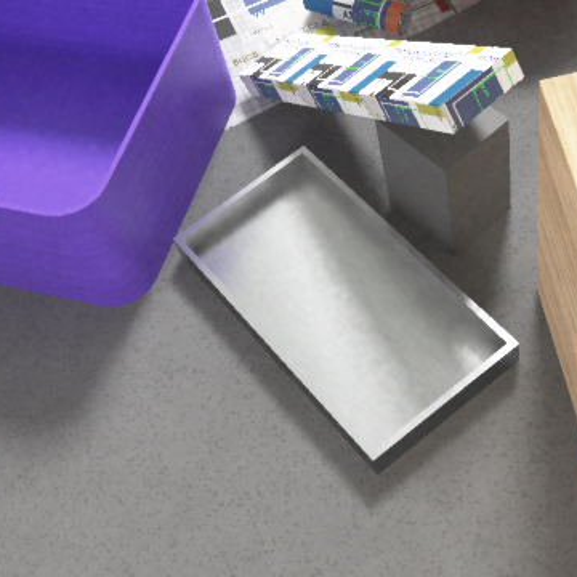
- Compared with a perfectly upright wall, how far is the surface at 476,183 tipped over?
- approximately 0°
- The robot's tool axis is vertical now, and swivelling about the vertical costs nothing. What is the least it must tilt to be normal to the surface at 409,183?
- approximately 90°
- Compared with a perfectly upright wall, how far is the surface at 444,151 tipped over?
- approximately 90°
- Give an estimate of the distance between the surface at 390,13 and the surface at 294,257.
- approximately 0.167 metres
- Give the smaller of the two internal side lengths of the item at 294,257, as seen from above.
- approximately 0.081 metres
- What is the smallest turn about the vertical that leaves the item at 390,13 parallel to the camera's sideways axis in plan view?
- approximately 29°
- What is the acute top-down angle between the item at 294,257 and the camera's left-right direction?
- approximately 53°
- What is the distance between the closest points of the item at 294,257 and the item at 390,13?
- approximately 0.102 metres
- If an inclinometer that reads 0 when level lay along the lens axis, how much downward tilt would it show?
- approximately 56°
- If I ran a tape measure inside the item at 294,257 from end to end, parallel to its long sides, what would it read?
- approximately 0.160 metres
